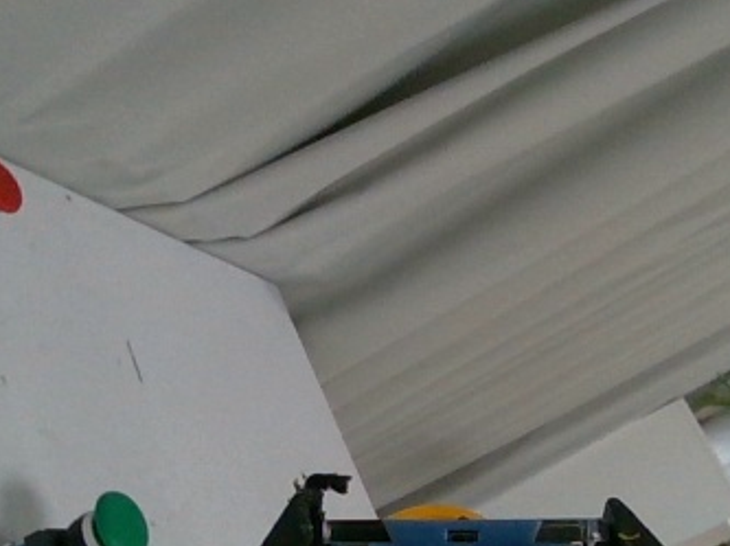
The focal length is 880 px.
**depth of the spot at pixel (207,485)
Give it in inches. Roughly is fine. Leave out the unit.**
27

**ok so the spot at pixel (340,288) and the spot at pixel (654,73), which one is further away from the camera in this shot**
spot at pixel (340,288)

**Answer this for the image: the spot at pixel (143,290) closer to the camera than the spot at pixel (316,533)?**
Nope

**For this image, determine the depth of the spot at pixel (82,415). Give it in inches. Roughly is fine. Leave out the unit.**
23

**Compute the depth of the spot at pixel (163,494) in camera coordinates. Give it in inches. Roughly is fine. Leave out the unit.**
25

